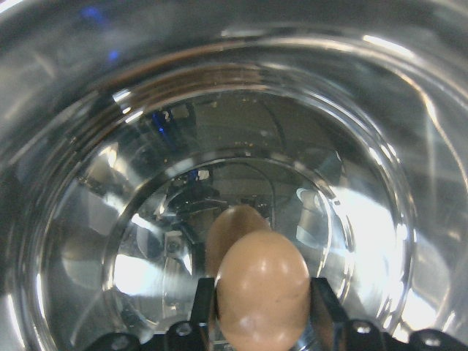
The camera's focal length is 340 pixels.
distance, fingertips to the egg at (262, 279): 3.2 centimeters
